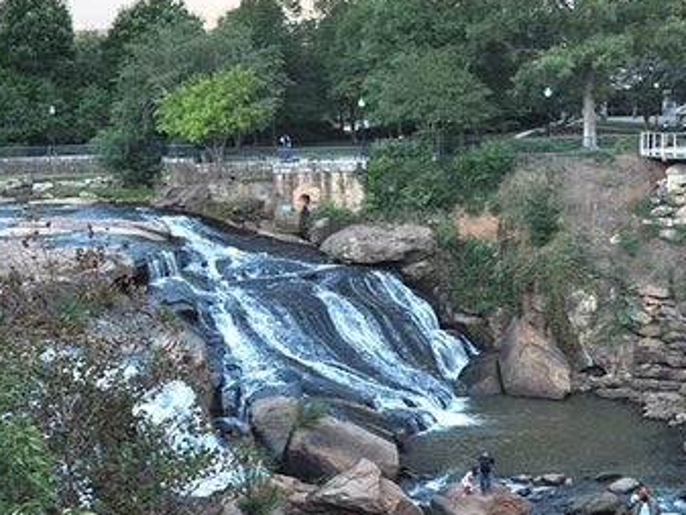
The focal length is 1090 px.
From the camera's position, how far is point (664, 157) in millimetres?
41235

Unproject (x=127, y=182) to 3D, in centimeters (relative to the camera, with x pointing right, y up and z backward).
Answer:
(-1072, 372, -5460)

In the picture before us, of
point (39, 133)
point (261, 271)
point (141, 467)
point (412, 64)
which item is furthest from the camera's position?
point (39, 133)

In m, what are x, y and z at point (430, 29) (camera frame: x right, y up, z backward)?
(4.03, 10.47, -50.81)

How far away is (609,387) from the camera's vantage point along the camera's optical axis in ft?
111

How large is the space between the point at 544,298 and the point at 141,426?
2530 centimetres

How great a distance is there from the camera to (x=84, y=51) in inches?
2819

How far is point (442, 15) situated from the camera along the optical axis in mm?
50493

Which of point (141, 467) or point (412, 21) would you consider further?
point (412, 21)

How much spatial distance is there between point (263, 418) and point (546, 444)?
25.4 ft

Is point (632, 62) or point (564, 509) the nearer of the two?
point (564, 509)

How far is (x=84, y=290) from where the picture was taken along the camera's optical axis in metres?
14.1

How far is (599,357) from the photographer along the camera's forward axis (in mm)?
35281

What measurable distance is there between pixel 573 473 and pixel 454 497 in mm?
5092

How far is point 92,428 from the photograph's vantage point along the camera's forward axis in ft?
40.0

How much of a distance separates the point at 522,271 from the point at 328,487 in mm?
16950

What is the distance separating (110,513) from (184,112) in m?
40.0

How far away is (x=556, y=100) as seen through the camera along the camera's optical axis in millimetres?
50157

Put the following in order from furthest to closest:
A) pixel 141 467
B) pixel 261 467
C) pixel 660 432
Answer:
pixel 660 432 → pixel 261 467 → pixel 141 467

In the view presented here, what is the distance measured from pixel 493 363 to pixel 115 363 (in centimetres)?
2309

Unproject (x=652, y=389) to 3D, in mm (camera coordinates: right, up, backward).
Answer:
(9530, -4078, -33383)

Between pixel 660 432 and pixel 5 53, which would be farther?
pixel 5 53

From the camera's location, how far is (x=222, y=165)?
162ft
